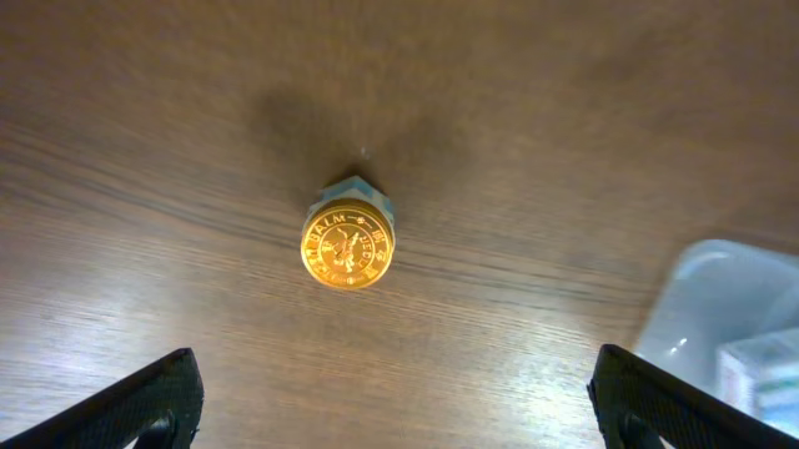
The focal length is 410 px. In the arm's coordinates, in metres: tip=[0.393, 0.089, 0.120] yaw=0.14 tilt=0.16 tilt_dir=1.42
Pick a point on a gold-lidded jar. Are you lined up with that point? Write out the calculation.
Gold-lidded jar: pixel (347, 230)
Spot straight below the gripper: (390, 246)
Error right in the image: about -0.018 m
Error up in the image: about 0.008 m
Image right, in the arm's axes = (cos(yaw), sin(yaw)) = (cos(0.14), sin(0.14)) = (0.990, 0.140)
Image up, in the arm's axes = (-sin(yaw), cos(yaw)) = (-0.140, 0.990)
Move = error right * image right + error up * image up = -0.018 * (0.990, 0.140) + 0.008 * (-0.140, 0.990) = (-0.019, 0.005) m
New position = tip + move = (0.393, 0.089) + (-0.019, 0.005) = (0.374, 0.094) m
Length of the move = sqrt((-0.019)^2 + 0.005^2) = 0.01965 m
Lined up (within 0.02 m)? 0.01965 < 0.02, so yes
